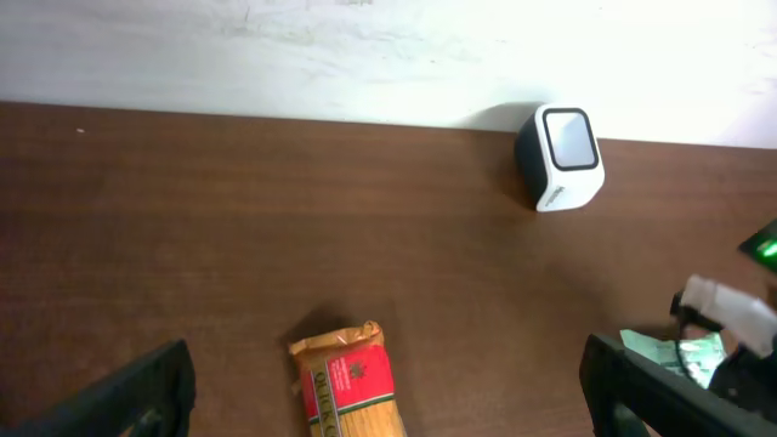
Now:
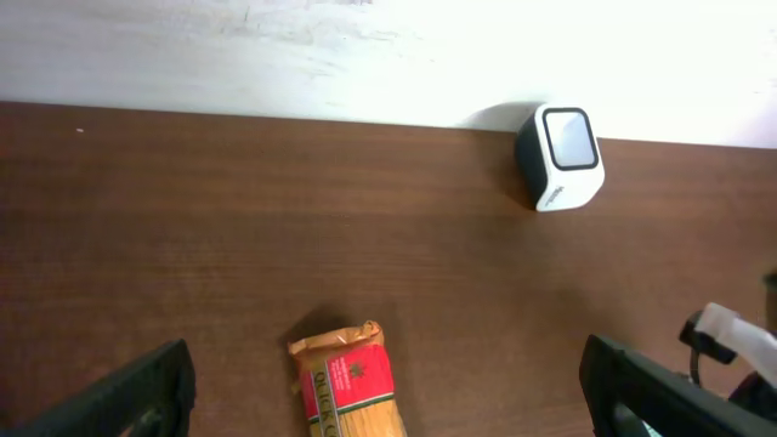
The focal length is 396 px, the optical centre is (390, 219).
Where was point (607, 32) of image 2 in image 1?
[607, 32]
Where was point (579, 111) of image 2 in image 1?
[579, 111]
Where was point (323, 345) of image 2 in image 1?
[323, 345]
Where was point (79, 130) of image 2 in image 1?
[80, 130]
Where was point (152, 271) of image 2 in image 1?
[152, 271]
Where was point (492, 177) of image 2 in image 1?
[492, 178]
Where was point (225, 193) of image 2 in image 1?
[225, 193]
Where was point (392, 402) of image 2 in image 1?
[393, 402]
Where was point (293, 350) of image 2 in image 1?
[293, 350]
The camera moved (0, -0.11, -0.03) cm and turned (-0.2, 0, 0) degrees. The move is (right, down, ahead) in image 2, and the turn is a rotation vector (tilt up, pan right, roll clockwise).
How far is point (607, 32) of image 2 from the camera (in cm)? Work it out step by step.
Match in image 1: (607, 32)
Lens distortion: small
Without the rotation = (607, 32) rotated by (0.2, 0, 0) degrees = (607, 30)
Parallax in y = 30 - 32 = -2 px, too small to triangulate
Estimated depth: about 47.0 cm
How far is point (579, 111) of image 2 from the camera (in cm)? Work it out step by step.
Match in image 1: (579, 111)
Lens distortion: small
Without the rotation = (579, 111) rotated by (0.2, 0, 0) degrees = (579, 110)
Parallax in y = 110 - 111 = -1 px, too small to triangulate
Estimated depth: about 52.0 cm
